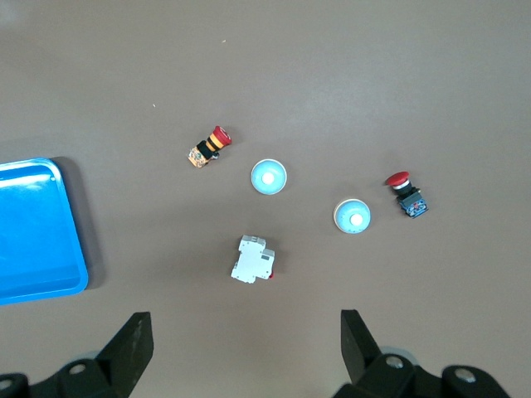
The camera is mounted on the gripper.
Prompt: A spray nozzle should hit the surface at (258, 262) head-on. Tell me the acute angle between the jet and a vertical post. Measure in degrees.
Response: roughly 2°

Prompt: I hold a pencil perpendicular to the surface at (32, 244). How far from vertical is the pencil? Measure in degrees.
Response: roughly 1°

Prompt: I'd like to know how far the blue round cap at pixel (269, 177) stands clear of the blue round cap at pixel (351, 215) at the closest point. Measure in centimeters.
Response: roughly 10 cm

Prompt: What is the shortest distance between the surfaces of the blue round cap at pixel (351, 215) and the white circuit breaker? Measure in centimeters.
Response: roughly 12 cm

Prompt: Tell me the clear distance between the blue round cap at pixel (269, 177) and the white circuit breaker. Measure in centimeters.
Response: roughly 8 cm

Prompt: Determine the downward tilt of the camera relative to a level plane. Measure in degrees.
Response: roughly 80°

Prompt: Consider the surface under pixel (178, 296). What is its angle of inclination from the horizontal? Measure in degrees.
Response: roughly 0°

